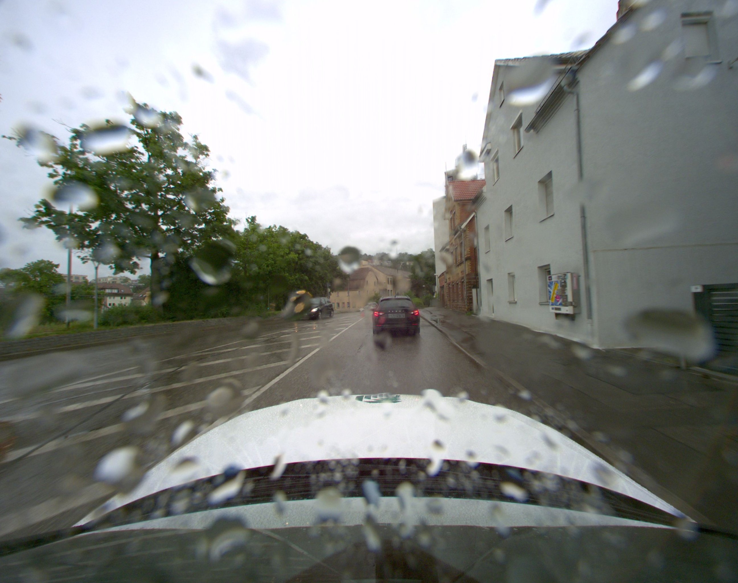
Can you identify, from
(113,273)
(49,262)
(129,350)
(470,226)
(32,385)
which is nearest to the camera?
(32,385)

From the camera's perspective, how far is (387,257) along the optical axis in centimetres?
4470

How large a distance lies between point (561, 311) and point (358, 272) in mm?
71209

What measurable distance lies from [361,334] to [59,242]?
13.9 metres

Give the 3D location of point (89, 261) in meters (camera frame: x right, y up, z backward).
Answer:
(-14.07, 1.39, -13.63)

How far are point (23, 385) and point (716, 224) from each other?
47.5ft

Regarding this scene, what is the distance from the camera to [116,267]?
47.2 ft

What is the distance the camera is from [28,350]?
4922 mm

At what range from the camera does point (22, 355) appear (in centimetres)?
483

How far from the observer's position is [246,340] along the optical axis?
9.53 meters

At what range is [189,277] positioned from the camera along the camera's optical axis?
574 inches

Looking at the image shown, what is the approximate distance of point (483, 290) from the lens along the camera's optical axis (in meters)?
15.0

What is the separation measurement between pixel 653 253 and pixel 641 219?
31.7 inches

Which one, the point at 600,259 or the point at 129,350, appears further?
the point at 129,350

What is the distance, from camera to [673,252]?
246 inches

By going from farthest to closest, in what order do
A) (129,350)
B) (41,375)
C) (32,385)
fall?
(129,350)
(41,375)
(32,385)

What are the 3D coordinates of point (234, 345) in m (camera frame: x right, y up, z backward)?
(-4.34, -1.72, -8.59)

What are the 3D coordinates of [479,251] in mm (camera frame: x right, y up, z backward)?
(5881, 2111, -15378)

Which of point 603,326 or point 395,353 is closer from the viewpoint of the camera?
point 603,326

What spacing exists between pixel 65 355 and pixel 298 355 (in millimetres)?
6221

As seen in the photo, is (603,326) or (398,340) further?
(398,340)

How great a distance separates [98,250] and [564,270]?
19491mm

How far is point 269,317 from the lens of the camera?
18.8 meters
